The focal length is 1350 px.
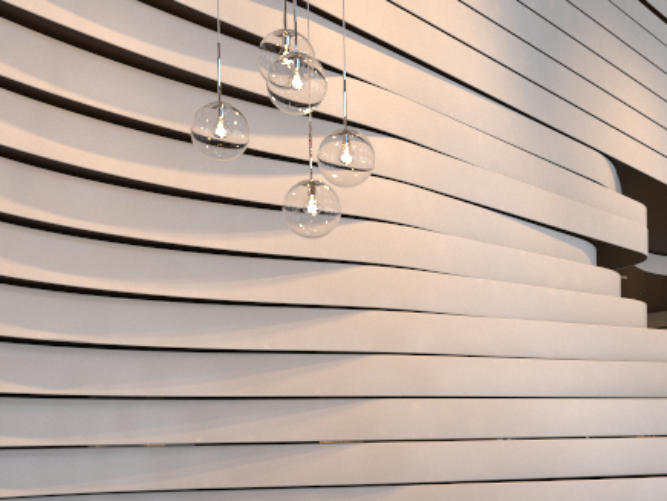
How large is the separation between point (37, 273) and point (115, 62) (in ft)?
2.41

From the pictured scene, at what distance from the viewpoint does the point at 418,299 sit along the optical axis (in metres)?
5.71

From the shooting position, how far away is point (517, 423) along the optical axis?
228 inches

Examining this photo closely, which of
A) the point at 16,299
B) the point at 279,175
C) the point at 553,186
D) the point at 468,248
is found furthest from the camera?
the point at 553,186

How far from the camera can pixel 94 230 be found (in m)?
4.70

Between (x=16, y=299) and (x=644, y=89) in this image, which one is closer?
(x=16, y=299)

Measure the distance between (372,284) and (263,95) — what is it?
914mm

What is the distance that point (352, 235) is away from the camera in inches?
217

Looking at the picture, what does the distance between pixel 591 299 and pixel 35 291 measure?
120 inches

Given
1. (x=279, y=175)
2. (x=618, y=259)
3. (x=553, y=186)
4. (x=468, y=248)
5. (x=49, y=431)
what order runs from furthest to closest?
(x=618, y=259) > (x=553, y=186) > (x=468, y=248) > (x=279, y=175) > (x=49, y=431)

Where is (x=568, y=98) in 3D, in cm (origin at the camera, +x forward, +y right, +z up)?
(740, 126, 80)

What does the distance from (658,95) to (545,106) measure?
1.94 m

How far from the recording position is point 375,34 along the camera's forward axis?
18.5ft

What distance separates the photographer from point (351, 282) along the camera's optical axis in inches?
216

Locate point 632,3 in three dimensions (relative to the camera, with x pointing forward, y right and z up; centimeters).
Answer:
(840, 182, 147)

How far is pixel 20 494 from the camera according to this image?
487 centimetres

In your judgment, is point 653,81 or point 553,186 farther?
point 653,81

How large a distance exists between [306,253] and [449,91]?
127cm

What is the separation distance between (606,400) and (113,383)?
2289 mm

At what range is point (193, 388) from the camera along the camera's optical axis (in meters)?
5.23

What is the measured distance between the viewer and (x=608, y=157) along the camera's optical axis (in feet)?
26.1

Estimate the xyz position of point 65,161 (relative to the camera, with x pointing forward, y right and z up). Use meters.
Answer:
(4.49, -0.85, 0.27)

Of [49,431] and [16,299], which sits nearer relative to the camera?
[16,299]
